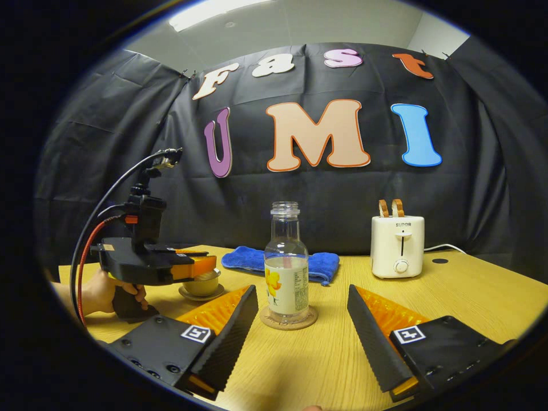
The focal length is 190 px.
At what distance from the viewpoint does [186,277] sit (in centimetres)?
28.3

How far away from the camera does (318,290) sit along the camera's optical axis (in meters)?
0.38

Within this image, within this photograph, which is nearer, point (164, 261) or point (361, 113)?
point (164, 261)

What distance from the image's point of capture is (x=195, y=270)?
0.30m

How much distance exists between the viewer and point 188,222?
3.050 feet

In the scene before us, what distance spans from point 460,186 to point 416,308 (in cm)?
58.8

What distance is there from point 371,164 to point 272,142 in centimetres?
40.3

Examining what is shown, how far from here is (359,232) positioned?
1.981 ft

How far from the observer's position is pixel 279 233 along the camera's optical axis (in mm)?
258

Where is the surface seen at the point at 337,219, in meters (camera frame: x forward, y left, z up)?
(0.632, -0.231, -0.058)

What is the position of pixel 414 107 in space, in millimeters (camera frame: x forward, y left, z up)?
(478, -549, 478)

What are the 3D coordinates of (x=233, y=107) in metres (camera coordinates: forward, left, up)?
(0.788, 0.230, 0.556)

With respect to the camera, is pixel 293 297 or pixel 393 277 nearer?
pixel 293 297

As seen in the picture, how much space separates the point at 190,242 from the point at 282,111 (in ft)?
2.89

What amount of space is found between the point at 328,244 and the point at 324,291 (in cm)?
30.9

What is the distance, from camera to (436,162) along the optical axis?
1.510 ft

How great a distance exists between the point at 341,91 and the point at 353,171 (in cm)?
42.4

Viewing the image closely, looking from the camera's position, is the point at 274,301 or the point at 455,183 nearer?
the point at 274,301

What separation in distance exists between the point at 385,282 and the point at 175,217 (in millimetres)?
1078

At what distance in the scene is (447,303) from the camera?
0.17m

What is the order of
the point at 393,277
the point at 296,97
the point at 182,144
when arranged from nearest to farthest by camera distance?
the point at 393,277 → the point at 296,97 → the point at 182,144

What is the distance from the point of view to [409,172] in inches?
20.20

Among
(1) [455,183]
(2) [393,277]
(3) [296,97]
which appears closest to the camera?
(2) [393,277]
